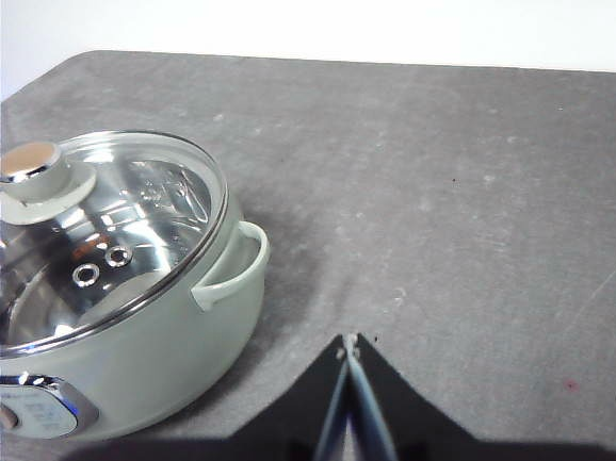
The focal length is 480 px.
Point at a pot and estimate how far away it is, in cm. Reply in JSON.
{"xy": [133, 261], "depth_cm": 47.8}
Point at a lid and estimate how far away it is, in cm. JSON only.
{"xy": [110, 213], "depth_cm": 44.7}
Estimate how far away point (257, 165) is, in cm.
62.7
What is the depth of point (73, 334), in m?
0.292
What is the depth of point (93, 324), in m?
0.296
